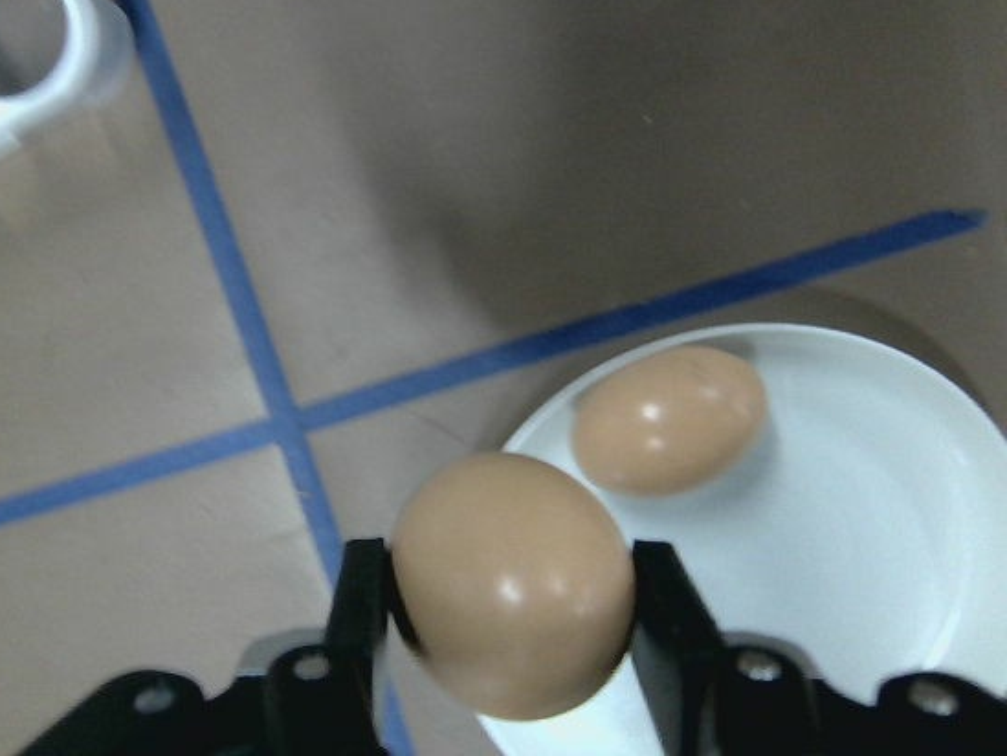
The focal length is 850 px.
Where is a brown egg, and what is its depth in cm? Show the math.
Pixel: (512, 584)
Edge pixels: (426, 484), (602, 689)
Size in the image = sqrt((602 - 426)^2 + (689 - 484)^2) = 270 px
True size ≈ 4.3 cm
Depth = focal length * true size / size in the image = 850 * 4.3 / 270 = 13.5 cm
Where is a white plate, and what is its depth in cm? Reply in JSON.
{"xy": [879, 536], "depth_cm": 27.8}
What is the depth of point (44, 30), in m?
0.258
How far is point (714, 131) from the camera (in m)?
0.261
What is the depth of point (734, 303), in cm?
27.0
